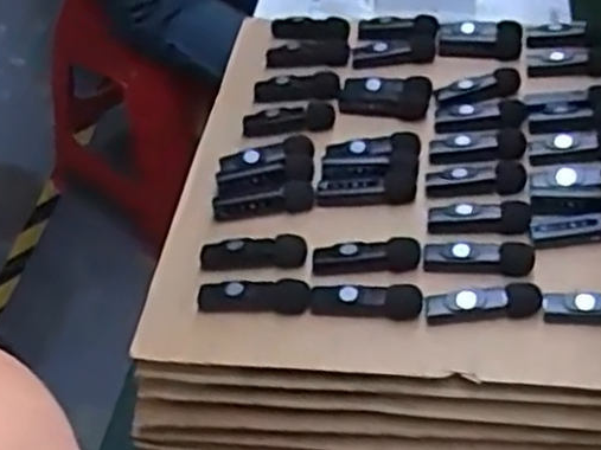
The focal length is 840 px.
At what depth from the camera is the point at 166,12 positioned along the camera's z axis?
138.3cm

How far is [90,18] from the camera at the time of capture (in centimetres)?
148.2

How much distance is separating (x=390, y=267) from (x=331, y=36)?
241 millimetres

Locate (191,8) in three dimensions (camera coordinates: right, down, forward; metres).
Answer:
(-0.177, -0.351, 1.379)

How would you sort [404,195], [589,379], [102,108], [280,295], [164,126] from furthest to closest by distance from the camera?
[102,108], [164,126], [404,195], [280,295], [589,379]

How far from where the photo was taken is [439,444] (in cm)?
50.8

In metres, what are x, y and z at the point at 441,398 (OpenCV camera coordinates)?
(0.080, 0.098, 0.475)

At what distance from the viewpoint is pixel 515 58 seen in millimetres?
642

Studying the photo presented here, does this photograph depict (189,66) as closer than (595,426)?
No

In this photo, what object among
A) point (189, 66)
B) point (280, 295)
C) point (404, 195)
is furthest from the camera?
point (189, 66)

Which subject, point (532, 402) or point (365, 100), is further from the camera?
point (365, 100)

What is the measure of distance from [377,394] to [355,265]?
0.079 m

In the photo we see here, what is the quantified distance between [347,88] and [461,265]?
0.183 meters

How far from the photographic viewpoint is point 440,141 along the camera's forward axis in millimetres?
571

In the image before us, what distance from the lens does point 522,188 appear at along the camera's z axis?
1.768 ft

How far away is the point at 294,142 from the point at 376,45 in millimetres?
132

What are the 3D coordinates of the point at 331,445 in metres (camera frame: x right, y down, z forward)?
(0.019, 0.137, 0.523)

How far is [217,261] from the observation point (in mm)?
526

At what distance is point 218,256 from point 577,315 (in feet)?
0.711

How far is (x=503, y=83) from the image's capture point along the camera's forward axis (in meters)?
0.609

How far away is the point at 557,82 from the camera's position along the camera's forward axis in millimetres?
614

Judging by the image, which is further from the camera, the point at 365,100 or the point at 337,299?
the point at 365,100

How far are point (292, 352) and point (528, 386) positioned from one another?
131 millimetres
